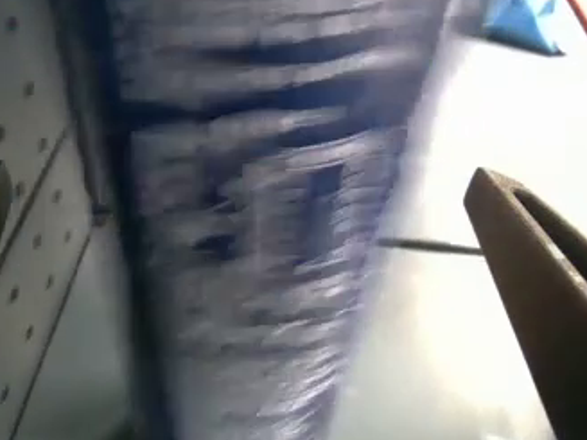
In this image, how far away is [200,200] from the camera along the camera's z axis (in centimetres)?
8.7

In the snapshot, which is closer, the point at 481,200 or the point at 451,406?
the point at 481,200

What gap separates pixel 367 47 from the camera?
75mm

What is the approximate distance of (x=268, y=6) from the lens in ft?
0.222

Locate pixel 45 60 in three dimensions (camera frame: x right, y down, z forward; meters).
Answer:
(-0.093, -0.060, 0.206)

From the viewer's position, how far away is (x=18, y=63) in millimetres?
185

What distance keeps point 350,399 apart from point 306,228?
0.147 metres

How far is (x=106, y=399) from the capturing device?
0.212 meters

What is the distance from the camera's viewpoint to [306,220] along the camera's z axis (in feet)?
0.303

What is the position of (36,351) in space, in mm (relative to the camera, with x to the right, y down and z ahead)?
(-102, 52, 219)

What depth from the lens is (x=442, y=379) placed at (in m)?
0.236

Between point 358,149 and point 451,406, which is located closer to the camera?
point 358,149

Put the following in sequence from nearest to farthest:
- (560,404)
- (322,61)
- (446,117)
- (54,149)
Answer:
(322,61) → (560,404) → (54,149) → (446,117)

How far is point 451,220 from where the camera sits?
303 millimetres

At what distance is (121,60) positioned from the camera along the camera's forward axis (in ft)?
0.233

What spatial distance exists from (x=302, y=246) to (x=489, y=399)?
16.5cm

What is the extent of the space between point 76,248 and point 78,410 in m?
0.080

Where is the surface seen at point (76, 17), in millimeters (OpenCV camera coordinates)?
(-26, -25, 68)

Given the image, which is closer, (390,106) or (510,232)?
(390,106)

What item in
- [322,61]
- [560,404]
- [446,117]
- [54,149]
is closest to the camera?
[322,61]

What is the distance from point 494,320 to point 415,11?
20.8 cm

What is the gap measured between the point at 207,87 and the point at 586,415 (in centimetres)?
7.4

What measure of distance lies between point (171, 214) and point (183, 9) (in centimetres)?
3.3
